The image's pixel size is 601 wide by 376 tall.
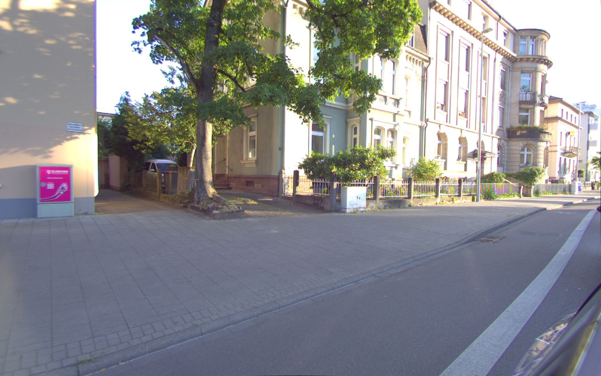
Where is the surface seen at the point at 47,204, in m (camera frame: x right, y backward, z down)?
(-6.40, -7.98, 0.49)

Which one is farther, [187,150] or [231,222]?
[187,150]

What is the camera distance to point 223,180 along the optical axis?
18.8 metres

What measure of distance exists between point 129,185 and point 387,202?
15.7m

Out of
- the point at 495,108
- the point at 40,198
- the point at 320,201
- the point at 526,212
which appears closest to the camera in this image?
the point at 40,198

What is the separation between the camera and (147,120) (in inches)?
481

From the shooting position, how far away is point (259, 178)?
1587 cm

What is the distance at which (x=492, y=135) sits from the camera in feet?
96.2

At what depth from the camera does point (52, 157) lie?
8285mm

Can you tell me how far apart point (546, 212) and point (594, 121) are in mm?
61100

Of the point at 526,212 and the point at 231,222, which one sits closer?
the point at 231,222

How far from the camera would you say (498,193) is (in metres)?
21.4

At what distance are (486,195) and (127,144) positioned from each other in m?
23.1

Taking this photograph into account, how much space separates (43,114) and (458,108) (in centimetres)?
2640

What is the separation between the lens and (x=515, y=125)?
104ft

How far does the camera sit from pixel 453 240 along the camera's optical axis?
25.4ft

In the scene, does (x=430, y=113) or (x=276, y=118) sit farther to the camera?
(x=430, y=113)

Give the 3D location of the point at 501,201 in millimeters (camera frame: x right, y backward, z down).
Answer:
(12357, -18707, 977)

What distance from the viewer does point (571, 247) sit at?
733cm

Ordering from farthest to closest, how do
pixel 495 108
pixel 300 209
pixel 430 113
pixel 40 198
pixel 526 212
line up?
1. pixel 495 108
2. pixel 430 113
3. pixel 526 212
4. pixel 300 209
5. pixel 40 198

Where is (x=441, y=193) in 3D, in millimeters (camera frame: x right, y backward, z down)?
(7689, -16483, 462)

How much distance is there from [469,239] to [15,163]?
11.8 m

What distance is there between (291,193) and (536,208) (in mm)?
12281
